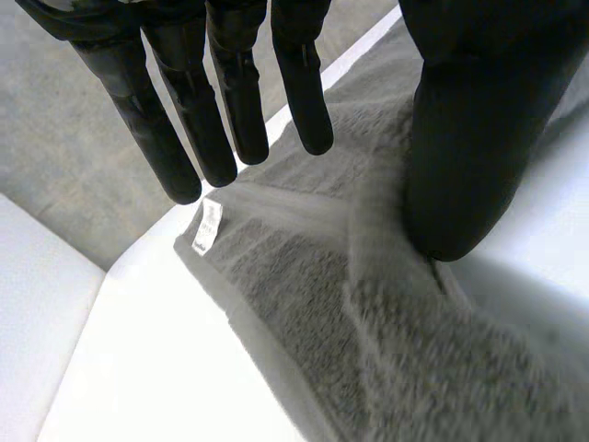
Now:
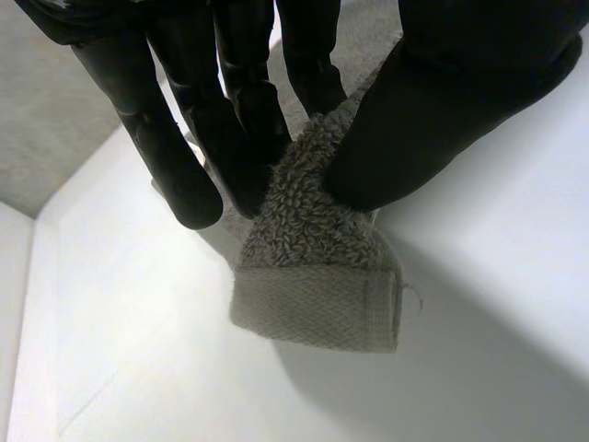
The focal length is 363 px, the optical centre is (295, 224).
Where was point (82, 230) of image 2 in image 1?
[143, 288]
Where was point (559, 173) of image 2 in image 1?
out of view
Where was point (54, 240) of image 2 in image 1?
[115, 297]
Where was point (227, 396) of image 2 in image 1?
out of view
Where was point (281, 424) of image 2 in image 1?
out of view
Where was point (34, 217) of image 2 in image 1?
[106, 270]
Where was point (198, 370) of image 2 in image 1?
out of view
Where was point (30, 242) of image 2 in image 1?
[95, 297]
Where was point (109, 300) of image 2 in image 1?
[148, 392]
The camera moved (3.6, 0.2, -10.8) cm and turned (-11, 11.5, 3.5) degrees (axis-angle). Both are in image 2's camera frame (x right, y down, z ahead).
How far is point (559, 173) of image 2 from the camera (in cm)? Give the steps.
In image 1: out of view, so can't triangulate
Depth ≈ 17.6 cm
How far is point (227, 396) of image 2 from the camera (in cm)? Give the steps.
In image 1: out of view, so can't triangulate
Depth ≈ 21.3 cm
